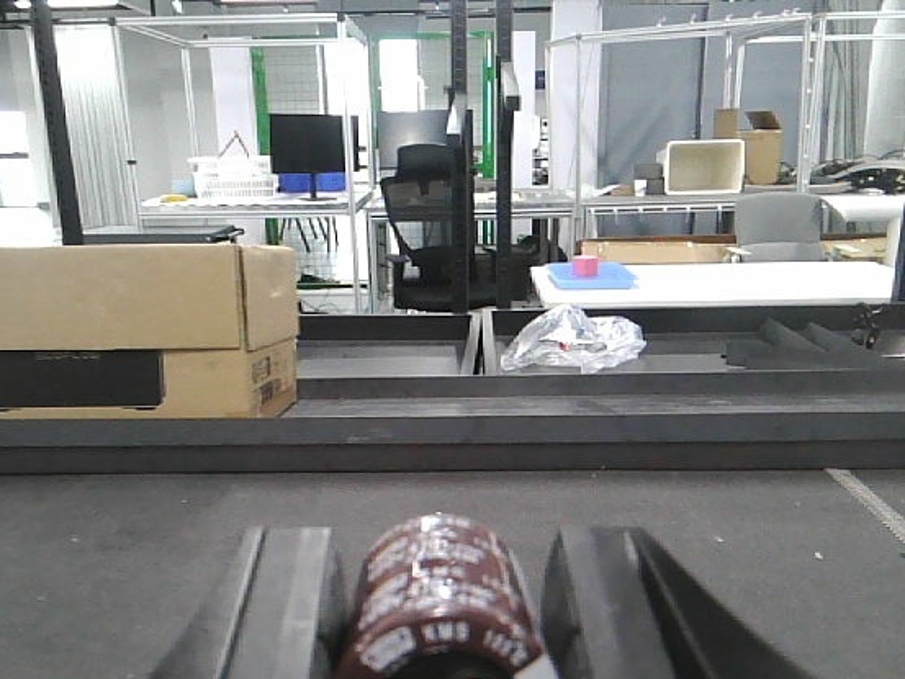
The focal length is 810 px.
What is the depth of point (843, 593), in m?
0.735
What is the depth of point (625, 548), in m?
0.101
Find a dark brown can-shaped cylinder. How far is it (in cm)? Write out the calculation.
Location: (444, 630)
Edge pixels: (344, 649), (545, 649)
Apparent size = 545 - 344 = 201 px
True size ≈ 2.4 cm
Distance = focal length × true size / apparent size = 810 × 2.4 / 201 = 9.7 cm
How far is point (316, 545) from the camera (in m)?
0.103
